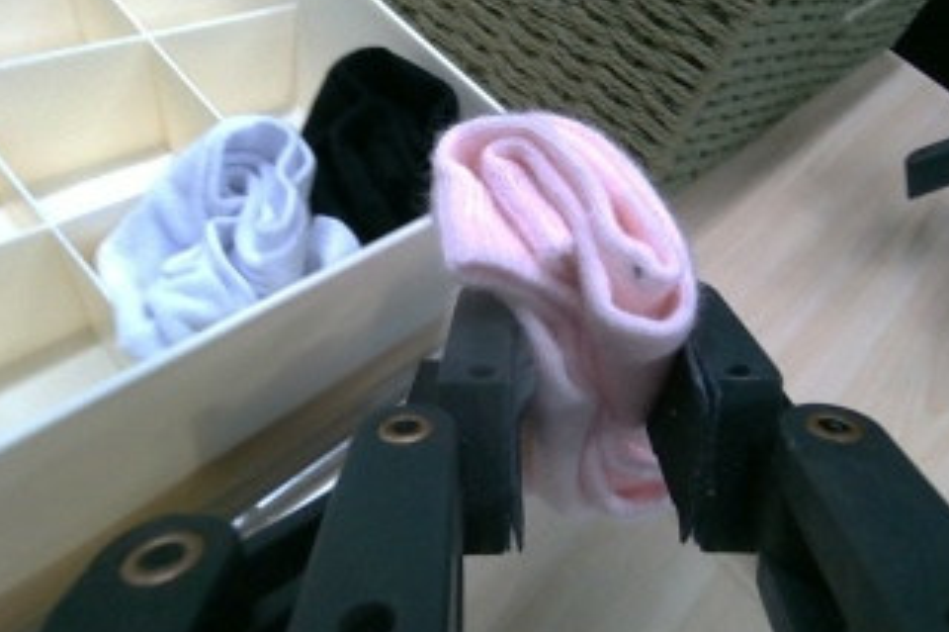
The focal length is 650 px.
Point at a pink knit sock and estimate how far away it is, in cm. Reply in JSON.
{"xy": [559, 232], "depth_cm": 8.7}
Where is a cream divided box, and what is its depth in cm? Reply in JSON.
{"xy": [123, 57], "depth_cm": 21.2}
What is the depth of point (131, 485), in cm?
15.9
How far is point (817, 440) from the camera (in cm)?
6.7
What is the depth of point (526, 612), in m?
0.189
